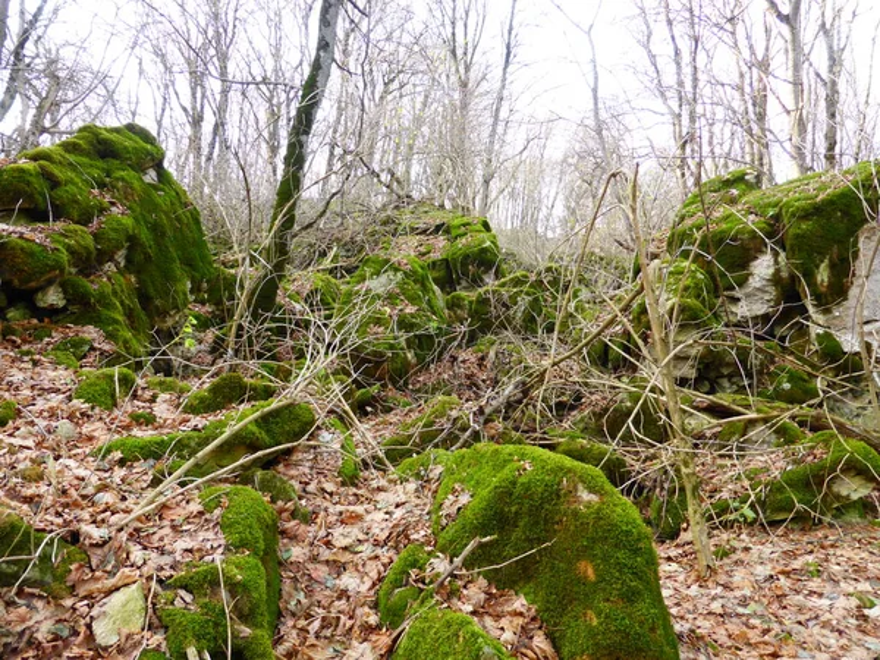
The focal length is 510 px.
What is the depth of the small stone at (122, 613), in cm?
252.9
